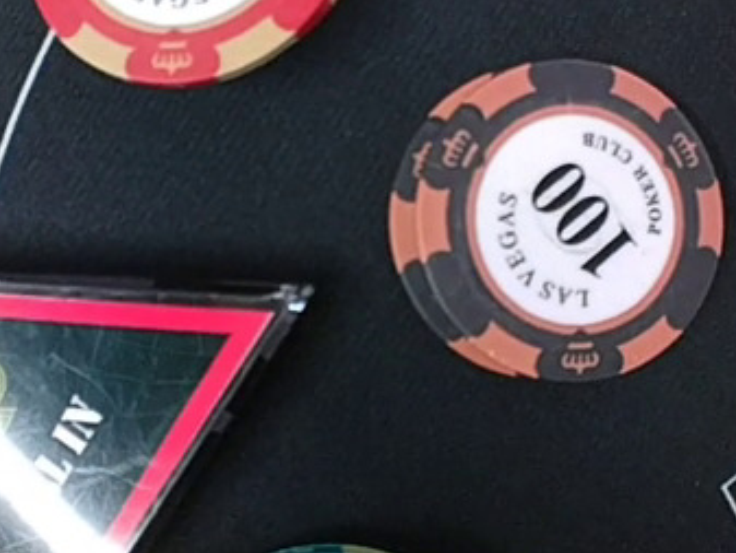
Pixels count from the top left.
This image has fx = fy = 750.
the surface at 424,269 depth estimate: 0.091 m
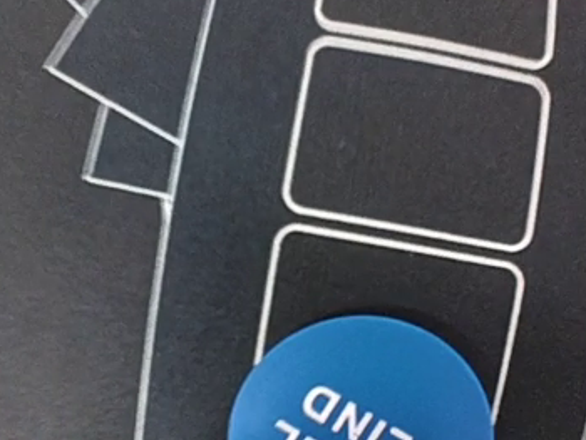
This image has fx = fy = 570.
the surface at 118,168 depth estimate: 0.106 m
